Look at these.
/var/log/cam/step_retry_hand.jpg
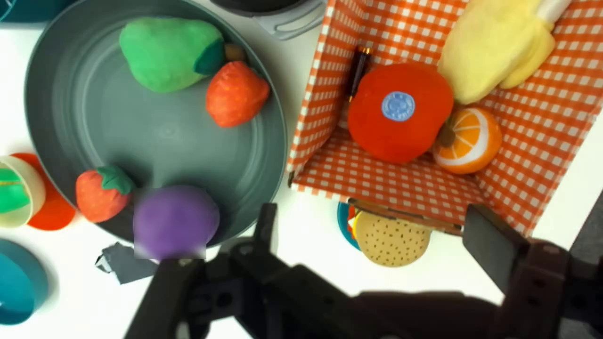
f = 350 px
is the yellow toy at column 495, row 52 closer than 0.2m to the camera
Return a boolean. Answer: false
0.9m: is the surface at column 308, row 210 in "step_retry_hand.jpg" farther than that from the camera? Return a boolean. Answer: false
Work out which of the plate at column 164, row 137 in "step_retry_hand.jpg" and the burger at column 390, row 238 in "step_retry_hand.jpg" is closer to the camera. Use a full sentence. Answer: From the camera's viewpoint, the closer of the plate at column 164, row 137 in "step_retry_hand.jpg" and the burger at column 390, row 238 in "step_retry_hand.jpg" is the burger.
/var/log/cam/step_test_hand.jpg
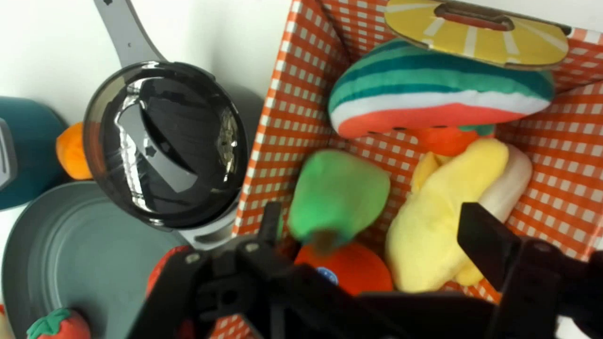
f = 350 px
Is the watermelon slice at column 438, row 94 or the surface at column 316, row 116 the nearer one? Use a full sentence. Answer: Between the watermelon slice at column 438, row 94 and the surface at column 316, row 116, the one closer to the camera is the watermelon slice at column 438, row 94.
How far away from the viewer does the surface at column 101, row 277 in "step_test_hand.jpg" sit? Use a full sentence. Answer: From the lens, the surface at column 101, row 277 in "step_test_hand.jpg" is about 0.363m away.
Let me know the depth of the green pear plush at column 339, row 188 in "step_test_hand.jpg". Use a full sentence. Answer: The depth of the green pear plush at column 339, row 188 in "step_test_hand.jpg" is 0.223m.
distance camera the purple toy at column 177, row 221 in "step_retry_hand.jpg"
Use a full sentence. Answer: The range from the camera to the purple toy at column 177, row 221 in "step_retry_hand.jpg" is 0.317m.
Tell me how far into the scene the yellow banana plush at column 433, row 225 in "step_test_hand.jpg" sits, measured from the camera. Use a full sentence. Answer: From the lens, the yellow banana plush at column 433, row 225 in "step_test_hand.jpg" is about 0.219m away.
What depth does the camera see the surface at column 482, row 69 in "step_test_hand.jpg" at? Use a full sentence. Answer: The range from the camera to the surface at column 482, row 69 in "step_test_hand.jpg" is 0.145m.
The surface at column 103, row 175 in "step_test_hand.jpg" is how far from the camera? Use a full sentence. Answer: By my estimate, the surface at column 103, row 175 in "step_test_hand.jpg" is 0.240m from the camera.
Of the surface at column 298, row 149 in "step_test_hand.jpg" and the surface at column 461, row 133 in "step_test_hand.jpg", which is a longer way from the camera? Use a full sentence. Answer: Of the surface at column 298, row 149 in "step_test_hand.jpg" and the surface at column 461, row 133 in "step_test_hand.jpg", the one with the larger depth is the surface at column 298, row 149 in "step_test_hand.jpg".
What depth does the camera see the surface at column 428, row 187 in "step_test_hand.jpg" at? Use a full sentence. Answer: The depth at the surface at column 428, row 187 in "step_test_hand.jpg" is 0.220m.
